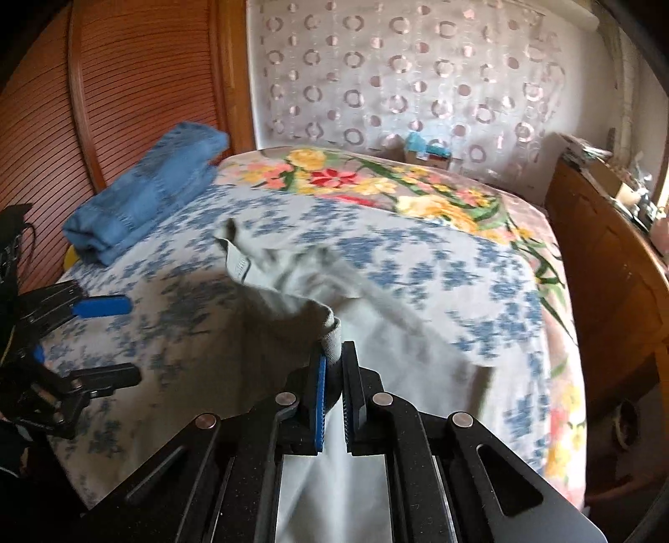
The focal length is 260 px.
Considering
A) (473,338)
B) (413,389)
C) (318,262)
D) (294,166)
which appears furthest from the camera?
(294,166)

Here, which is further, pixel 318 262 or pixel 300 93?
pixel 300 93

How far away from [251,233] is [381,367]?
212mm

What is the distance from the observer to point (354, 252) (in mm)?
267

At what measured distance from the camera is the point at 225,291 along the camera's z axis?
22.9 cm

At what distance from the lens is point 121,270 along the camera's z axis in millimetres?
252

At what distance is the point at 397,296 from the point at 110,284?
32.8 cm

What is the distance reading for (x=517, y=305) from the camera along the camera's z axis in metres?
0.216

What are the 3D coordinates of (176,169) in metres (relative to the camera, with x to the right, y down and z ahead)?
(-0.219, -0.166, 0.295)

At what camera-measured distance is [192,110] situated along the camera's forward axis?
80.2 centimetres

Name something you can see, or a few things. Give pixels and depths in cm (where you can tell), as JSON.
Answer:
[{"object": "grey-green pants", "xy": [376, 334], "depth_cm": 19.5}, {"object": "curtain", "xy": [418, 75], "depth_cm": 126.3}, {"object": "slatted wooden panel", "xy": [50, 105]}]

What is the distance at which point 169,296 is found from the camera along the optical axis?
0.224 meters

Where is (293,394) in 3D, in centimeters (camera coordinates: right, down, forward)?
(-1.2, 3.4, 7.8)

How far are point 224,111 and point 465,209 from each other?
116.1 cm

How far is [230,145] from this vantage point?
1.126 metres

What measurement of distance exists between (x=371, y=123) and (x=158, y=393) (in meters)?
1.997

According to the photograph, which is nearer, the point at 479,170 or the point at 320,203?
the point at 320,203

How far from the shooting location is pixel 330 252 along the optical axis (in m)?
0.253
